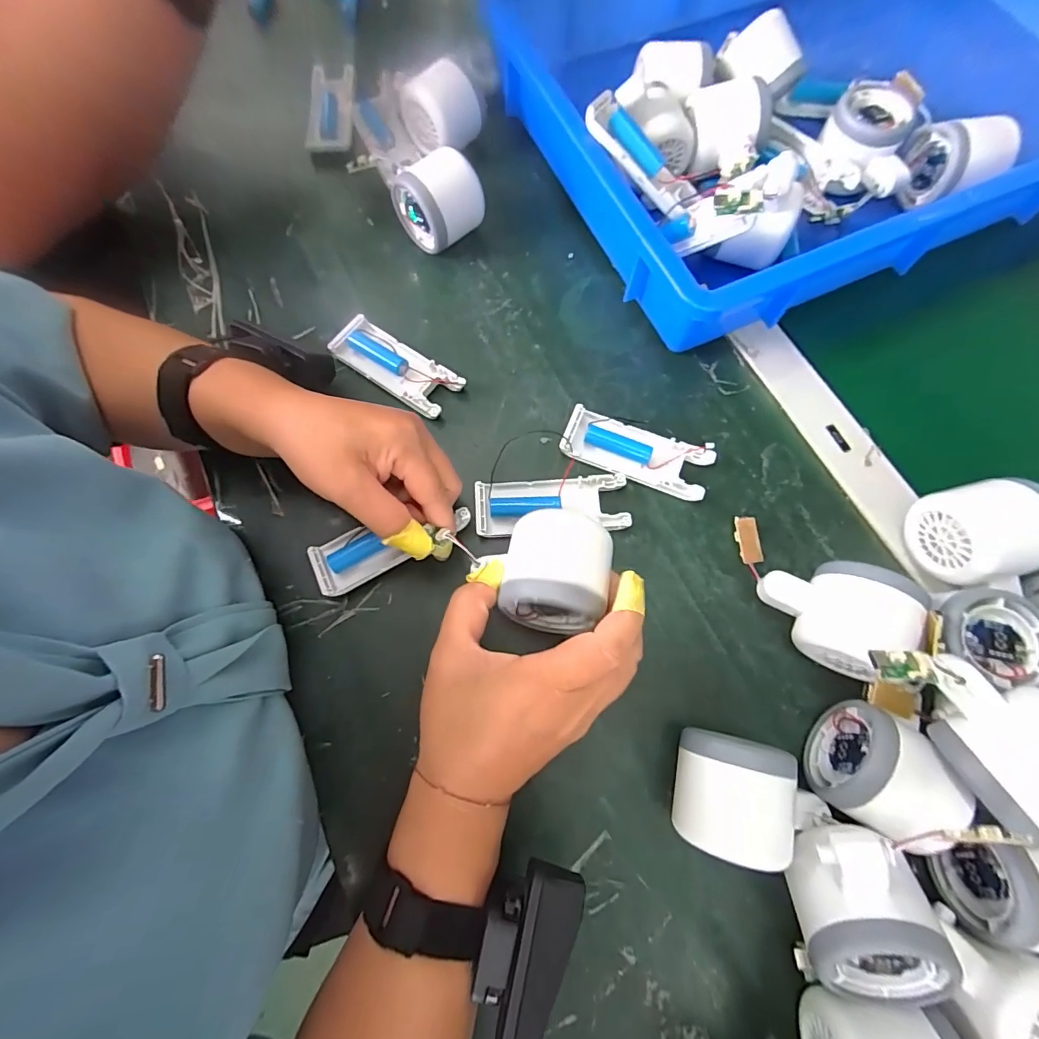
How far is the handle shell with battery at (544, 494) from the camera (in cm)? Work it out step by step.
Edge pixels: (475, 524), (631, 515)
Real size ≈ 11.0 cm
Size in pixels = √((631 − 475)² + (524 − 515)²) = 156 px
Focal length ≈ 470 px
Depth = focal length × real size ÷ size in pixels = 470 × 11.0 ÷ 156 = 33.1 cm
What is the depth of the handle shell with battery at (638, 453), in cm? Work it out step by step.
Edge pixels: (568, 420), (713, 464)
Real size ≈ 11.0 cm
Size in pixels = √((713 − 568)² + (464 − 420)²) = 152 px
Depth = focal length × real size ÷ size in pixels = 470 × 11.0 ÷ 152 = 34.0 cm
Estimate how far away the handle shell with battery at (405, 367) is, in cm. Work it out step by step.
Edge pixels: (329, 341), (441, 412)
Real size ≈ 10.2 cm
Size in pixels = √((441 − 329)² + (412 − 341)²) = 133 px
Depth = focal length × real size ÷ size in pixels = 470 × 10.2 ÷ 133 = 36.0 cm
